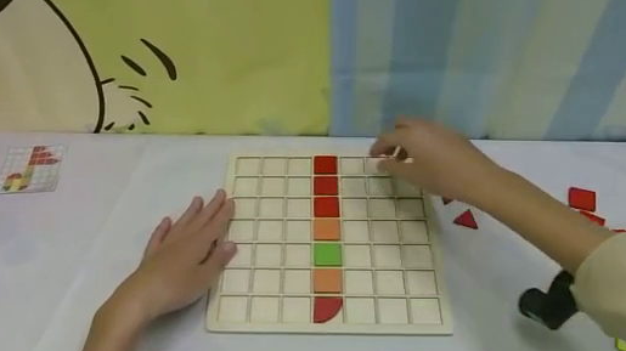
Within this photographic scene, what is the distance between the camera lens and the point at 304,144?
25.80 inches

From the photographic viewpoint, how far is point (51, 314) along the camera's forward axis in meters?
0.538

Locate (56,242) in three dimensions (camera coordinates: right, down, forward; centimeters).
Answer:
(-26.0, 7.4, 58.3)

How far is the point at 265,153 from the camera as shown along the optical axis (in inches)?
25.41

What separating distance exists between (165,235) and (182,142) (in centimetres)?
13.9

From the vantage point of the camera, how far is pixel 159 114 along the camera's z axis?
639mm

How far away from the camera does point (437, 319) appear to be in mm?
535

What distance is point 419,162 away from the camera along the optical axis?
500mm

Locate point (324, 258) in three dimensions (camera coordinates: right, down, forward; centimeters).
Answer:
(1.0, 8.6, 56.4)

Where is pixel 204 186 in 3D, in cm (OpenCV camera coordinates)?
(-11.8, 1.3, 61.7)

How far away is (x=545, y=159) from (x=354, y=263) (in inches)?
10.36

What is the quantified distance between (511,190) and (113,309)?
33.5 centimetres

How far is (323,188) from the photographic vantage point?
0.618 meters

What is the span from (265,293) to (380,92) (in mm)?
250

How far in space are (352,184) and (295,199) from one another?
66mm

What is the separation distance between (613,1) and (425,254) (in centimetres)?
31.1

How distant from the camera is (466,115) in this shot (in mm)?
624

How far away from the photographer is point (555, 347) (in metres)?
0.527
